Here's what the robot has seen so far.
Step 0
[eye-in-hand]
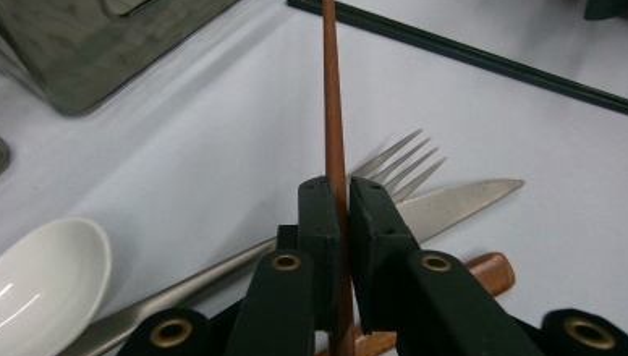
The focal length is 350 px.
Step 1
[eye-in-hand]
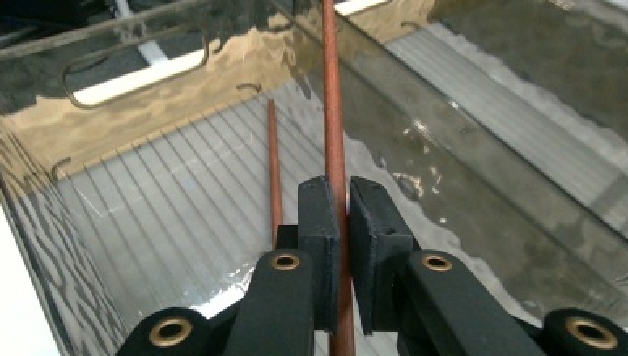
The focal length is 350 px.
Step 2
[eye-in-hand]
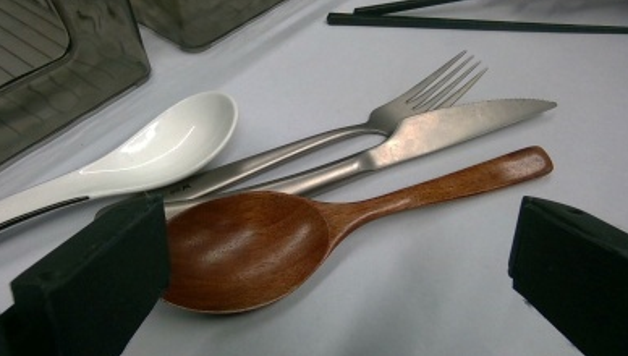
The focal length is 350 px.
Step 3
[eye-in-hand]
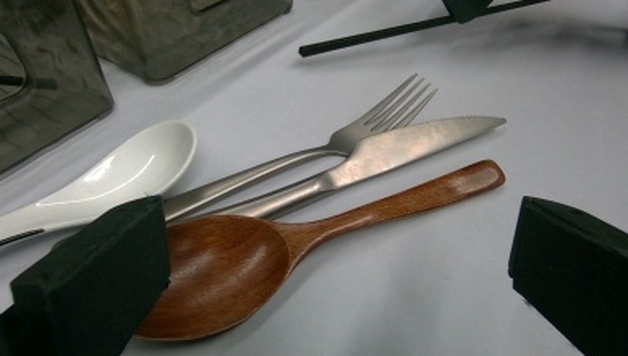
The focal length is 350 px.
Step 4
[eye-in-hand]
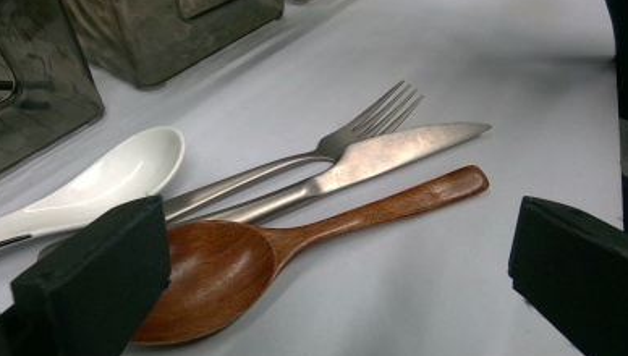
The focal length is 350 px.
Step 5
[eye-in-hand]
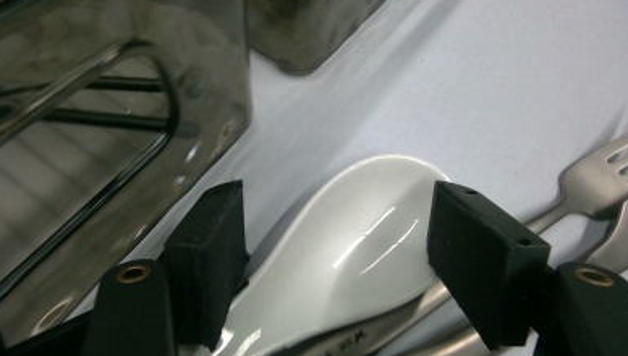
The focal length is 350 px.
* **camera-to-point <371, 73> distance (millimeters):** 152
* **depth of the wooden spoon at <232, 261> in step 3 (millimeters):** 130
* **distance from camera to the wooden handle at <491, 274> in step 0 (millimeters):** 141
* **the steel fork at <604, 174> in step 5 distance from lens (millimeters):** 136
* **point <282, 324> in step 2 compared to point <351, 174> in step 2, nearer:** point <282, 324> in step 2
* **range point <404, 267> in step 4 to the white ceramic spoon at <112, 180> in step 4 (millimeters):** 133
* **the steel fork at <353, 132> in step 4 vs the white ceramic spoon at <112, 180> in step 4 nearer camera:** white ceramic spoon
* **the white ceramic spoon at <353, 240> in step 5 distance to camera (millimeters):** 99
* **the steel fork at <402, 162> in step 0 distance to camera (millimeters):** 166
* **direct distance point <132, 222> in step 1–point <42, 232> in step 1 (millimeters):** 65
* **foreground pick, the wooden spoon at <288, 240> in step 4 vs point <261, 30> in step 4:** wooden spoon at <288, 240> in step 4
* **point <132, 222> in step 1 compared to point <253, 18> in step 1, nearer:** point <132, 222> in step 1
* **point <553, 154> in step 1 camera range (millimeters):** 263
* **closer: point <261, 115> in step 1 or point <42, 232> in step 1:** point <42, 232> in step 1
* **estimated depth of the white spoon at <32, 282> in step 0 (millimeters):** 111
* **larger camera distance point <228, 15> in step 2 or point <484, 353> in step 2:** point <228, 15> in step 2
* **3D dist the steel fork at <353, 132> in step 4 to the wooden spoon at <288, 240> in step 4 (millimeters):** 88
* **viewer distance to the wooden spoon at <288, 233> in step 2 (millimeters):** 131
